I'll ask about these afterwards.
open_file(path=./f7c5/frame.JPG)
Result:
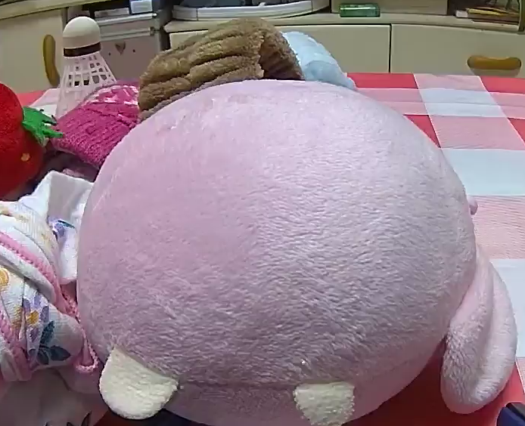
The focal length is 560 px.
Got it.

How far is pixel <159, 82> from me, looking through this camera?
0.190 metres
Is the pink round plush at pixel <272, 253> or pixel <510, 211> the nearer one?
The pink round plush at pixel <272, 253>
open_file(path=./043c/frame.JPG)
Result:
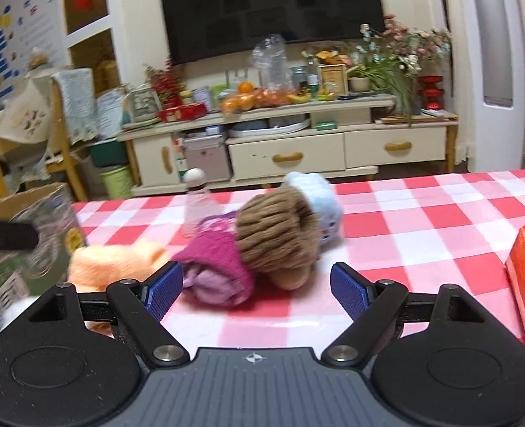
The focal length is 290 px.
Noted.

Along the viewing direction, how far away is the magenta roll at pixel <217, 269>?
0.235 metres
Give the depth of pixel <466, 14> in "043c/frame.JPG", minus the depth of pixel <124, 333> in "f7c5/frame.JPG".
0.797 metres
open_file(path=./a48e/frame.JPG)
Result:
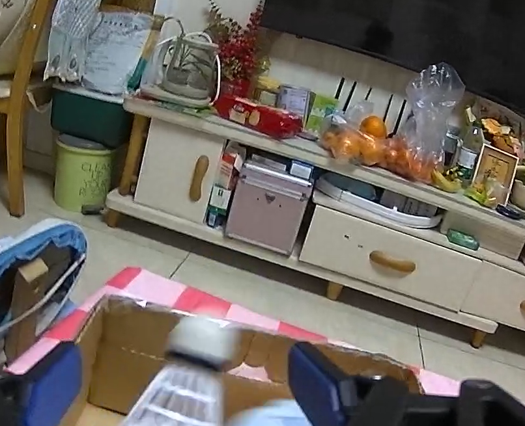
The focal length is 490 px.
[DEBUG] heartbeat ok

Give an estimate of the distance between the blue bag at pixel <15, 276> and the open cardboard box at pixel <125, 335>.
0.237 metres
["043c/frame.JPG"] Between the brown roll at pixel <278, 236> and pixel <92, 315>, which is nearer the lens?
Pixel <92, 315>
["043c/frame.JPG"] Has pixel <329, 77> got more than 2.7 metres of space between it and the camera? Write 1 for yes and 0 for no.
0
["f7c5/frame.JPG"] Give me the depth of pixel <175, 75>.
0.190 metres
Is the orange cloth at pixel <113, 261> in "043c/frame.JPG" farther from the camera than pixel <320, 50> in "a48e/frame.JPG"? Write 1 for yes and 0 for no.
0
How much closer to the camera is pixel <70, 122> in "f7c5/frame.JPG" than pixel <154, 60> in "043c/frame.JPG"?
1.318 metres
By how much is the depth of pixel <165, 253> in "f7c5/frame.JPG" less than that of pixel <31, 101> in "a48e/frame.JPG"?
1.300 metres
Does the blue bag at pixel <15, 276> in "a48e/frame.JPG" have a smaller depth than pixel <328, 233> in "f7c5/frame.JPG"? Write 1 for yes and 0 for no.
0
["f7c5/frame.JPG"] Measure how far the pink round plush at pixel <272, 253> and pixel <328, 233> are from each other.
0.011 metres
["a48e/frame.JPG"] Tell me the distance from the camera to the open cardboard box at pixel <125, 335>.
0.295 metres
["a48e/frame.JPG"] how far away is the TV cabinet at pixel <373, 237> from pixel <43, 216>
1.052 metres
